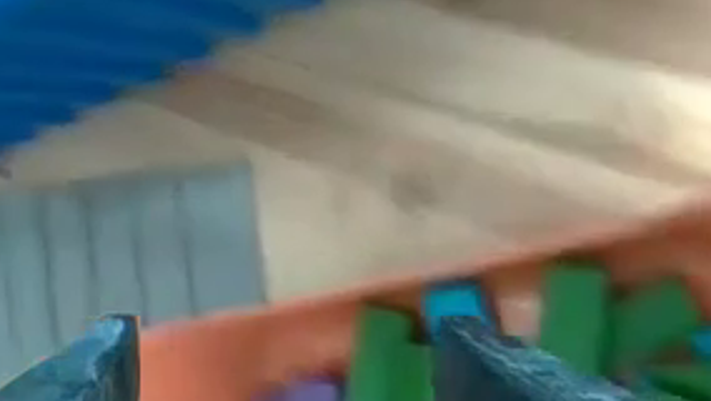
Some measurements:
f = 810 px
From the viewpoint of this photo, pixel (x=93, y=199) is 45.2 cm away.
From the viewpoint of this photo, pixel (x=414, y=73) is 39.0 cm away.
From the viewpoint of this photo, pixel (x=381, y=344) is 36.6 cm away.
From the viewpoint of this photo, pixel (x=143, y=286) is 44.2 cm away.
From the viewpoint of this photo, pixel (x=199, y=214) is 43.0 cm away.
From the viewpoint of this photo, pixel (x=464, y=362) is 9.8 cm away.
The straight-line distance between pixel (x=199, y=214) and pixel (x=414, y=73) is 13.5 cm.
